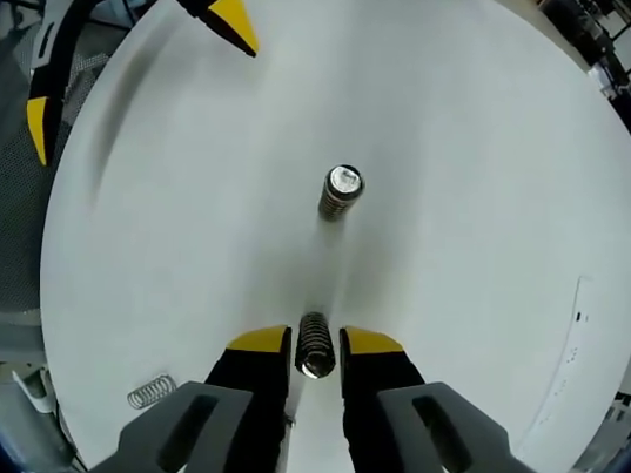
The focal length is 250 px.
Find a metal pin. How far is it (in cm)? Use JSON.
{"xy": [343, 181], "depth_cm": 8.8}
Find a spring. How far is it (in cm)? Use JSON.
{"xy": [315, 351], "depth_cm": 9.1}
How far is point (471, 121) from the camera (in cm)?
15.7
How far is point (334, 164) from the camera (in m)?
0.149
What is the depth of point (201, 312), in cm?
13.6
